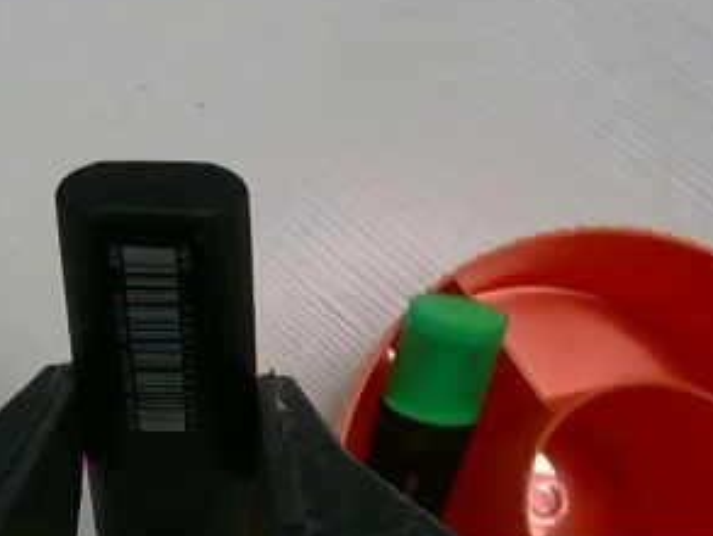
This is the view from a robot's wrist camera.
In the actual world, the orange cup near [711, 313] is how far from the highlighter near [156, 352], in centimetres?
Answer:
21.9 cm or so.
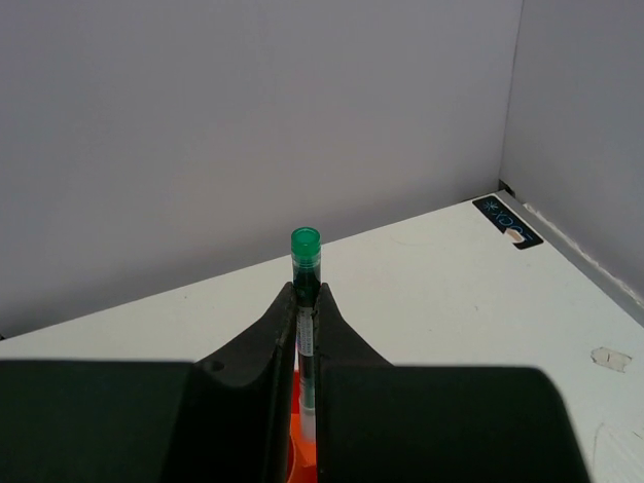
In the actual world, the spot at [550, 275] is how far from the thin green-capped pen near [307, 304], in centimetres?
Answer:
40.1 cm or so.
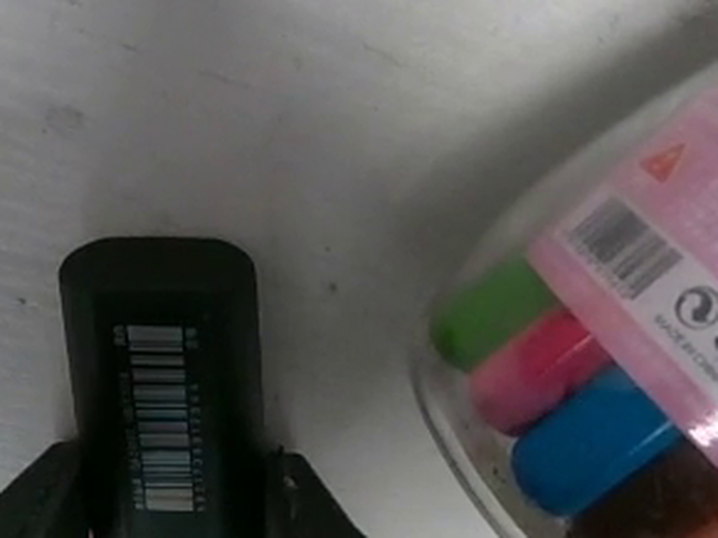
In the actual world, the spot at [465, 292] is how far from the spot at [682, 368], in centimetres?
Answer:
2.5 cm or so.
